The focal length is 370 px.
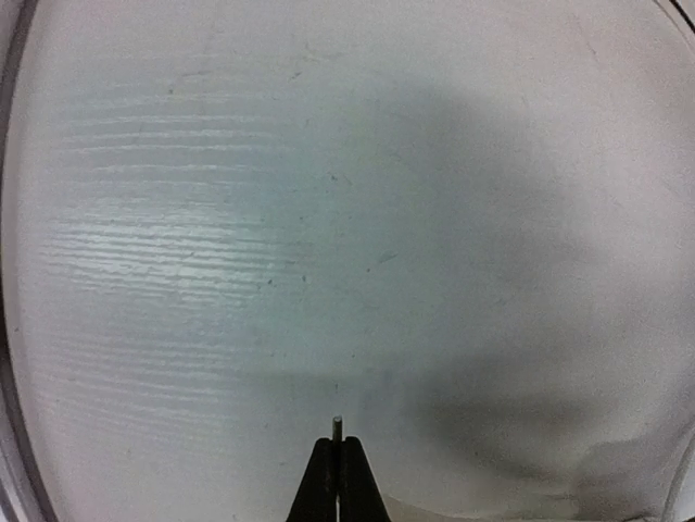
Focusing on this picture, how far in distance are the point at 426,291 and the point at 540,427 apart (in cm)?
7.8

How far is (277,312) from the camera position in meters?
0.11

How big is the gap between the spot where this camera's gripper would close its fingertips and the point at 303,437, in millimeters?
26

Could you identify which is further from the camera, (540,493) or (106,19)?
(540,493)

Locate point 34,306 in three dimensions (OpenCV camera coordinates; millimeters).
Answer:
(-108, 16, 101)

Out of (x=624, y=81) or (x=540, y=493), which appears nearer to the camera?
(x=624, y=81)

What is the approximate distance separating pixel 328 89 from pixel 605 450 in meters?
0.19

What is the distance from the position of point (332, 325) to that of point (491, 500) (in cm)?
10.6

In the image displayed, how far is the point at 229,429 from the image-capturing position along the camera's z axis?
0.11 m

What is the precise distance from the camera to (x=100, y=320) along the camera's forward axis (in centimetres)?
10.4

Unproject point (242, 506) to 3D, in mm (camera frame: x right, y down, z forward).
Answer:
(-36, 92, 117)

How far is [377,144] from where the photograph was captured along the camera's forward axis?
0.10 metres

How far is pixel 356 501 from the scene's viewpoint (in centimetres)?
6.4

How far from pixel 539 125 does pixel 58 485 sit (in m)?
0.24

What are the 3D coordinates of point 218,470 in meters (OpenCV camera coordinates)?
(-0.043, 0.074, 0.114)

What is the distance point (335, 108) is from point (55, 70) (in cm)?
9.9

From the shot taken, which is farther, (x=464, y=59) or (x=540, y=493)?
(x=540, y=493)

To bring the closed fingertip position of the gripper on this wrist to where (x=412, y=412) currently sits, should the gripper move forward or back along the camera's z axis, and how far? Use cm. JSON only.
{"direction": "forward", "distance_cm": 2.3}

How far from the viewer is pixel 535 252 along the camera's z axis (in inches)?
4.45

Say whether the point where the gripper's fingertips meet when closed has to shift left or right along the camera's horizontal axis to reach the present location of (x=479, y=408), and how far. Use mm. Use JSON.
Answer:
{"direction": "right", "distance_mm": 47}

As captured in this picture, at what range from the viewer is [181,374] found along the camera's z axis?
109 mm

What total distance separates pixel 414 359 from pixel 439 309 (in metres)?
0.02

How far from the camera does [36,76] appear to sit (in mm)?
91

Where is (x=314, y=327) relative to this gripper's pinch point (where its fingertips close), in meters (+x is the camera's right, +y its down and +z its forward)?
(-0.010, -0.032, 0.016)

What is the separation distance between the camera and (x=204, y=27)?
95 millimetres
